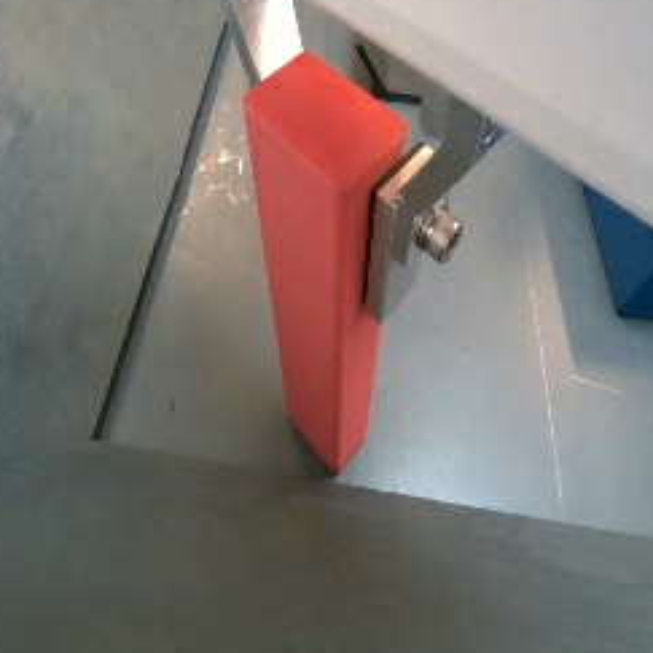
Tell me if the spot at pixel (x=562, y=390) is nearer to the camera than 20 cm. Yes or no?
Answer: no
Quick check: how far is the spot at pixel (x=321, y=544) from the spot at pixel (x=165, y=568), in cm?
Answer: 6.0 cm
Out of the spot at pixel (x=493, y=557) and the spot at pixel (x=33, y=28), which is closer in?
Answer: the spot at pixel (x=493, y=557)
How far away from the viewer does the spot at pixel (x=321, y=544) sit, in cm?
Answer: 17.0 cm
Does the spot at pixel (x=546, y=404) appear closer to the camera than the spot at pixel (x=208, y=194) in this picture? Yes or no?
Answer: yes
